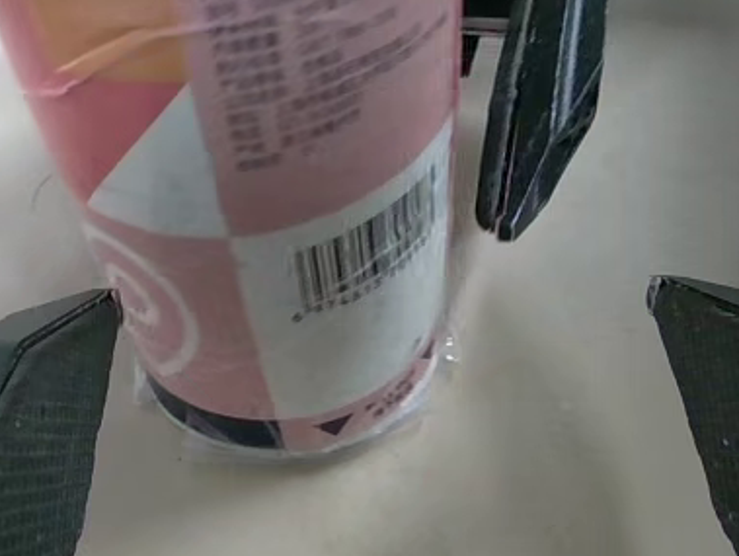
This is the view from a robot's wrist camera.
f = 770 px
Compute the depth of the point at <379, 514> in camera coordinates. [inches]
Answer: 4.9 inches.
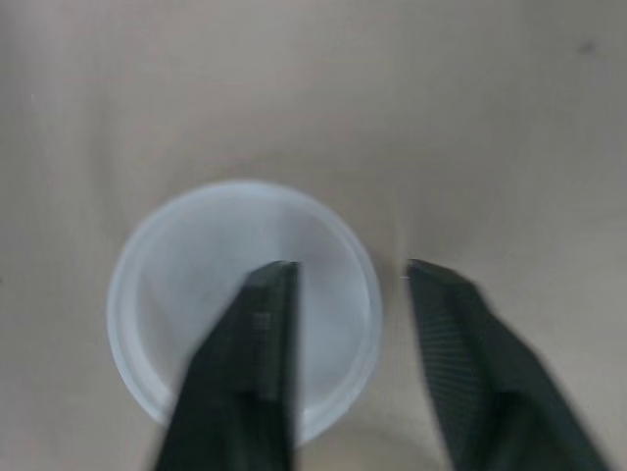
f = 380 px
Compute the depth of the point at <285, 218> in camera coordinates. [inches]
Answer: 3.8 inches.
